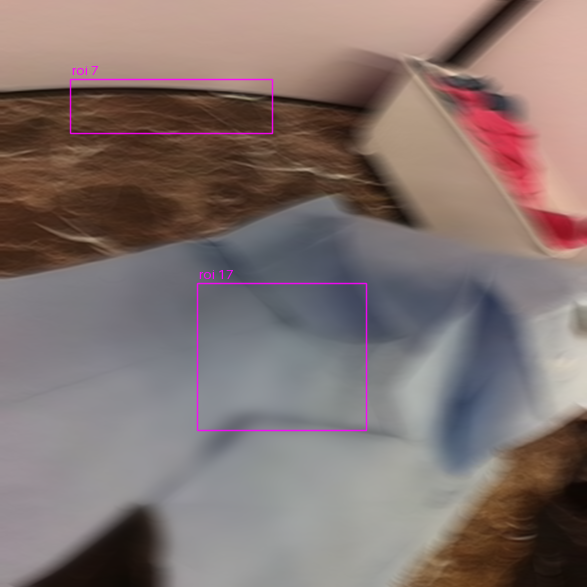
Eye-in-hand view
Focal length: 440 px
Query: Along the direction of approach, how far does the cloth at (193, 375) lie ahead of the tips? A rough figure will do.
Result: About 21 cm, forward only.
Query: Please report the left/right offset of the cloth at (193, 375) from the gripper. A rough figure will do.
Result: Looks like 11 cm to the left.
